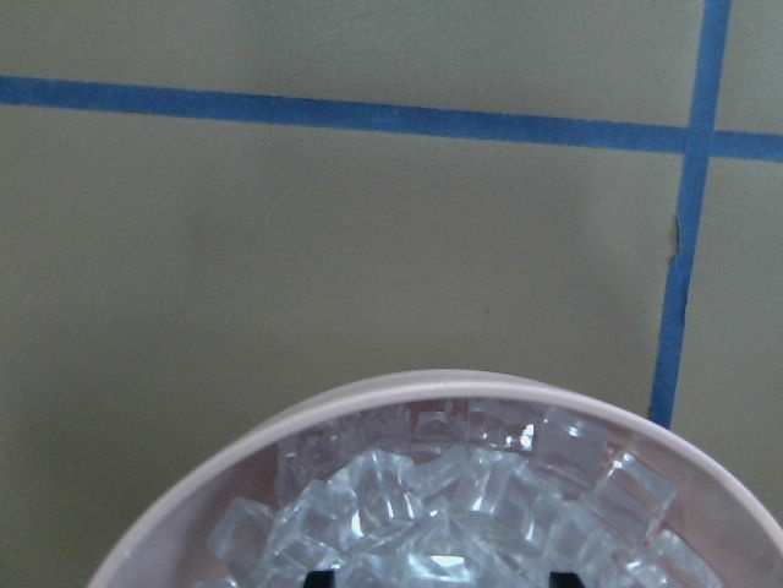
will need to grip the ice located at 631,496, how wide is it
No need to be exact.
22 mm.
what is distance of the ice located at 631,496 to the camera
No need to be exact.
176 mm.
